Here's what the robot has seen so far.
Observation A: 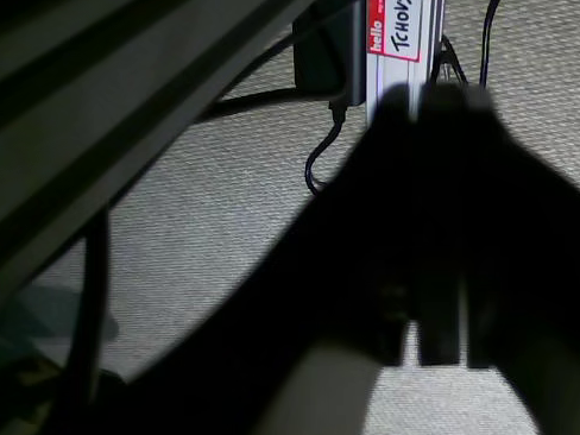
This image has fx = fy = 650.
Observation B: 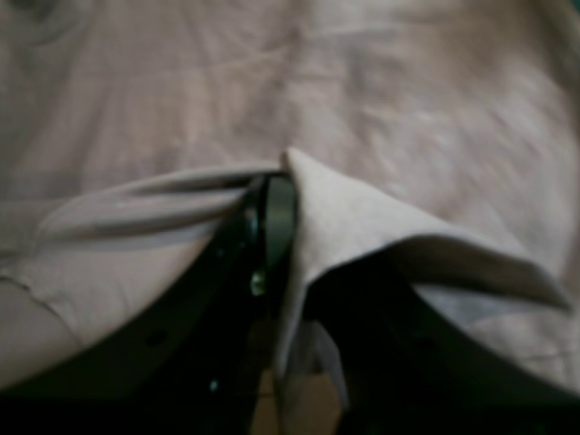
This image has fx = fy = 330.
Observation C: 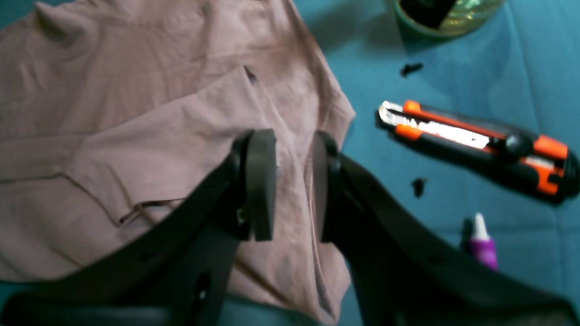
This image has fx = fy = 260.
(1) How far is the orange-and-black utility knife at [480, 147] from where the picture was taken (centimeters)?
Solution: 20
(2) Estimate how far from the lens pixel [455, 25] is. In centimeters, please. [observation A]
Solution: 59
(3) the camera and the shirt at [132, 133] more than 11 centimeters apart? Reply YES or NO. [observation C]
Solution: YES.
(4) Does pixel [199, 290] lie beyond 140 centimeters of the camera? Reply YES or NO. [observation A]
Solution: NO.
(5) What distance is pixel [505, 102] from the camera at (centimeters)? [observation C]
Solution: 22
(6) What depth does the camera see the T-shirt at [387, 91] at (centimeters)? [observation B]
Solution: 14
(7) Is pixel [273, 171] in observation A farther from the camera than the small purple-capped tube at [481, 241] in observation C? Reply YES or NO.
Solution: YES.
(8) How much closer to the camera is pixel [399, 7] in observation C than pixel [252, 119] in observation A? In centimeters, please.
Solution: 56
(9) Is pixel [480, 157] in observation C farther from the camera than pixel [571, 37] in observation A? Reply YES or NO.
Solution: NO.
